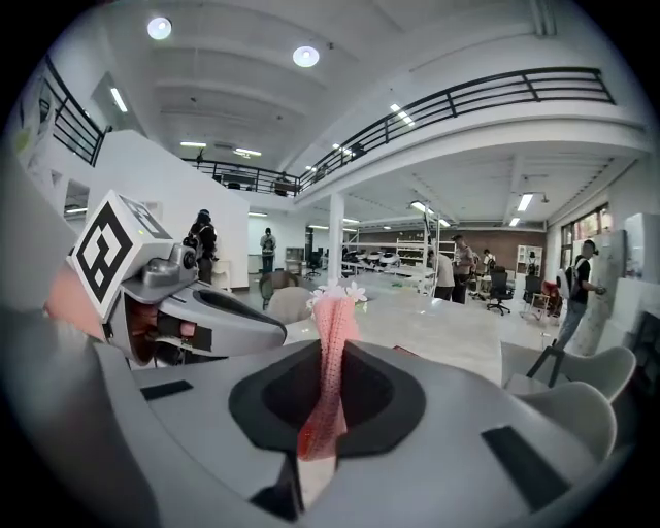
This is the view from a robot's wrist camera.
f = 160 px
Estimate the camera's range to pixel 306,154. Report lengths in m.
about 4.143m
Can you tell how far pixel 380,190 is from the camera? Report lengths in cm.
about 364.9cm
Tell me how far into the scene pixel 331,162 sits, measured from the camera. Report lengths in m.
about 3.852m
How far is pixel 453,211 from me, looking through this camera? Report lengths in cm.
about 424.3cm
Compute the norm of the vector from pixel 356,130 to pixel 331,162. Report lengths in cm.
about 108.2cm
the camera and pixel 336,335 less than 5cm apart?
no
